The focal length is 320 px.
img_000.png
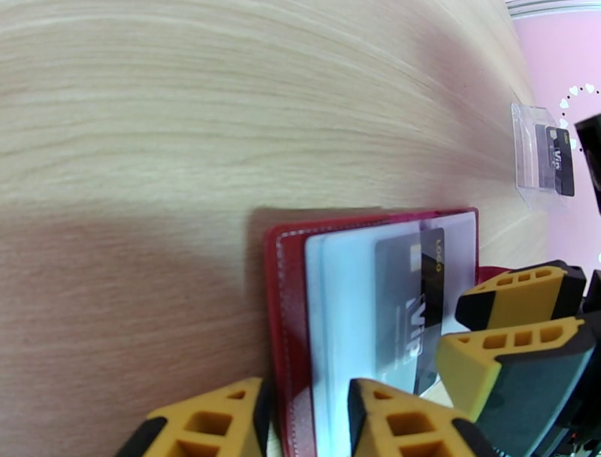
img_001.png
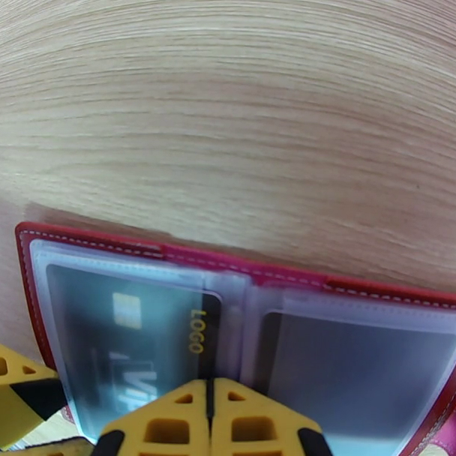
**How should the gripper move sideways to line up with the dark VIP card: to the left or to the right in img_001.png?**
left

